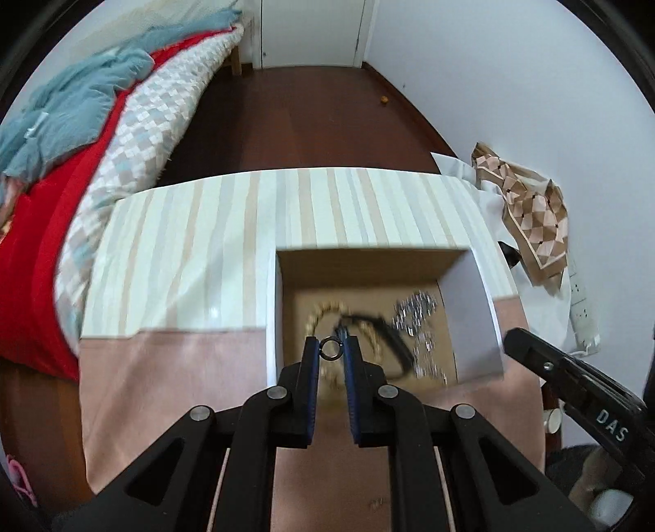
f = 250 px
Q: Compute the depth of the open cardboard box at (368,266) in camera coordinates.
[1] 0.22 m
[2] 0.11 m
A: 1
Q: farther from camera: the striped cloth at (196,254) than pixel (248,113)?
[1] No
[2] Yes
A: 1
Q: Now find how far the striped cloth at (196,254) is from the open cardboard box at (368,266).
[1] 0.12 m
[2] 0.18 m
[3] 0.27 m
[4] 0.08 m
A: 2
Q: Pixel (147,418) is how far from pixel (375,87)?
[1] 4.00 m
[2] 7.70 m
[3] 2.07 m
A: 3
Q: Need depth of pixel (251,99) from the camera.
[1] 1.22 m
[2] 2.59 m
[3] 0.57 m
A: 1
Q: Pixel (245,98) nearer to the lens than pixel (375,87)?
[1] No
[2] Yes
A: 2
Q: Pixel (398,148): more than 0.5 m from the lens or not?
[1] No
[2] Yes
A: 2
